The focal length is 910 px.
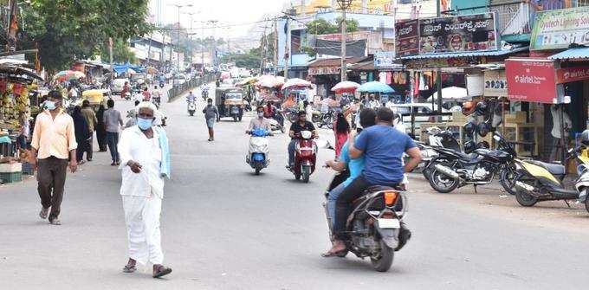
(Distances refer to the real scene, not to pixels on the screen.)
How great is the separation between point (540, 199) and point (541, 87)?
4169 millimetres

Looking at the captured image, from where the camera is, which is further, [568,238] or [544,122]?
[544,122]

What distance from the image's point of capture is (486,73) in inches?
865

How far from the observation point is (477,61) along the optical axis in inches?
873

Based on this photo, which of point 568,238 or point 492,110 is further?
point 492,110

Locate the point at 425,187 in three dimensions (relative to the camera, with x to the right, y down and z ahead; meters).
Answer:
(2.79, 0.90, 19.36)

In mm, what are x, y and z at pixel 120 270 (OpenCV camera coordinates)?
(-1634, 1182, 8570)

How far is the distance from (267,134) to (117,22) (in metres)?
7.33

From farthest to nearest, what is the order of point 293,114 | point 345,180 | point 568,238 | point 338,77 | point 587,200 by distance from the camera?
1. point 338,77
2. point 293,114
3. point 587,200
4. point 568,238
5. point 345,180

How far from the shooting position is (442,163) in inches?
711

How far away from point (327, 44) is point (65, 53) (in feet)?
87.3

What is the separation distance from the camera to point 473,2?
25.6m

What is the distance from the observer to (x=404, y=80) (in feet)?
159

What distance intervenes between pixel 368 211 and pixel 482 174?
9.68 metres

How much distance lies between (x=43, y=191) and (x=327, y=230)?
12.5ft

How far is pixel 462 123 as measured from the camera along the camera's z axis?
77.9 feet

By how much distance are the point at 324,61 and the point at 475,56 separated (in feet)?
133

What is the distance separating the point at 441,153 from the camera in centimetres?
1808

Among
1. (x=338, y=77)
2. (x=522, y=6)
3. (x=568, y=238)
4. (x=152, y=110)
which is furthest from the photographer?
(x=338, y=77)

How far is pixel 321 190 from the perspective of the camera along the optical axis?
17.8 meters

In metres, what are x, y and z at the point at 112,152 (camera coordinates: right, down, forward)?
(-4.77, 0.20, 23.84)

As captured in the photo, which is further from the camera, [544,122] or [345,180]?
[544,122]

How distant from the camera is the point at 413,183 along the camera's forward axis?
66.5ft
